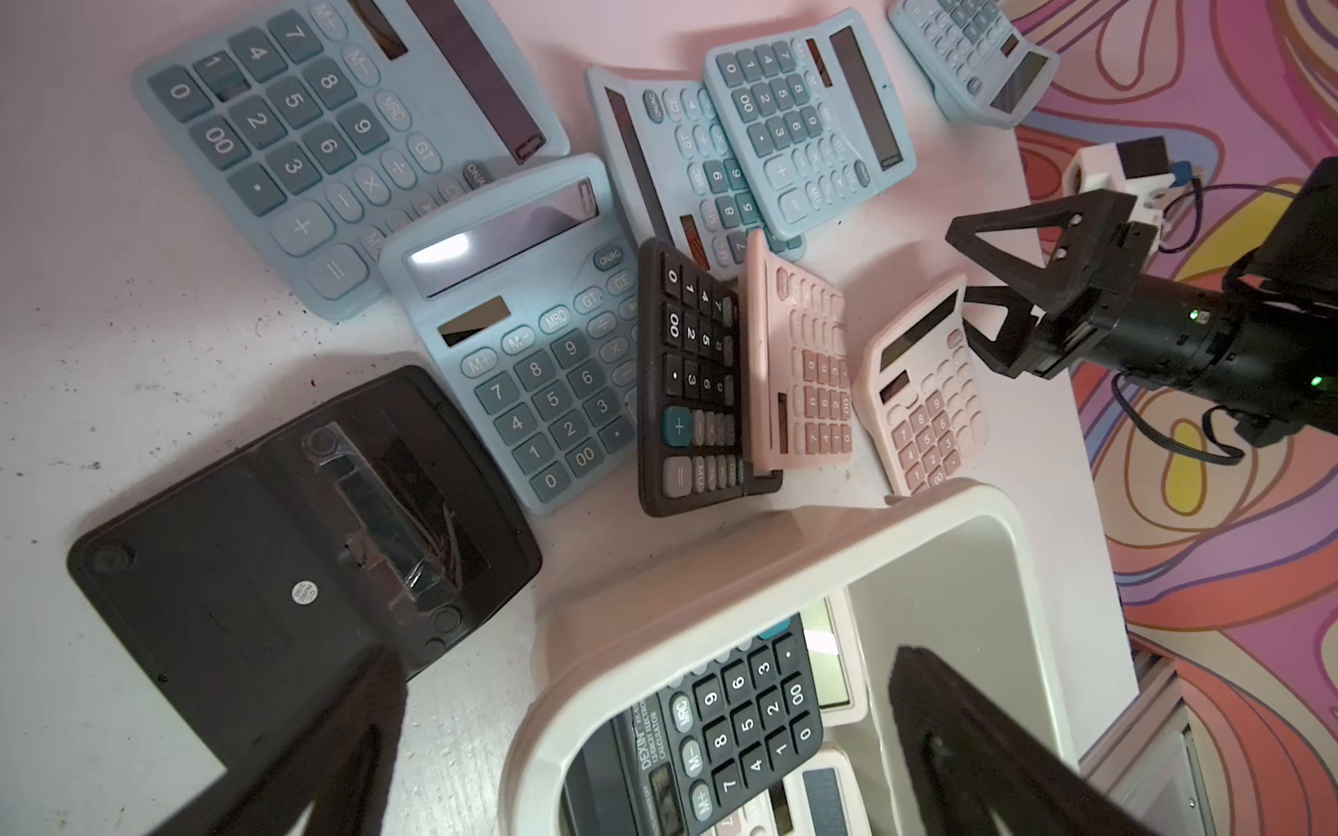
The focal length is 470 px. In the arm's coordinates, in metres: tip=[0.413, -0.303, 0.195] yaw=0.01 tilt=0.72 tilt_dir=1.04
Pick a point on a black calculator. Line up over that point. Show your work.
Black calculator: at (694, 471)
Going straight down, the gripper lands at: (539, 555)
Error right in the image: about 0.060 m
Error up in the image: about 0.039 m
Image right, in the arm's axes = (cos(yaw), sin(yaw)) = (cos(0.01), sin(0.01)) = (1.000, 0.010)
Image up, in the arm's axes = (-sin(yaw), cos(yaw)) = (-0.010, 1.000)
Move = error right * image right + error up * image up = 0.060 * (1.000, 0.010) + 0.039 * (-0.010, 1.000) = (0.060, 0.040) m
New position = tip + move = (0.413, -0.303) + (0.060, 0.040) = (0.473, -0.263) m
Length of the move = sqrt(0.060^2 + 0.040^2) = 0.072 m
Lined up already (within 0.02 m)? 0.072 >= 0.02, so no
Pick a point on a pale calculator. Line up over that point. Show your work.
Pale calculator: at (801, 416)
Going straight down, the gripper lands at: (539, 555)
Error right in the image: about 0.143 m
Error up in the image: about 0.071 m
Image right, in the arm's axes = (cos(yaw), sin(yaw)) = (cos(0.01), sin(0.01)) = (1.000, 0.010)
Image up, in the arm's axes = (-sin(yaw), cos(yaw)) = (-0.010, 1.000)
Move = error right * image right + error up * image up = 0.143 * (1.000, 0.010) + 0.071 * (-0.010, 1.000) = (0.142, 0.072) m
New position = tip + move = (0.413, -0.303) + (0.142, 0.072) = (0.555, -0.231) m
Length of the move = sqrt(0.142^2 + 0.072^2) = 0.159 m
Lined up already (within 0.02 m)? 0.159 >= 0.02, so no
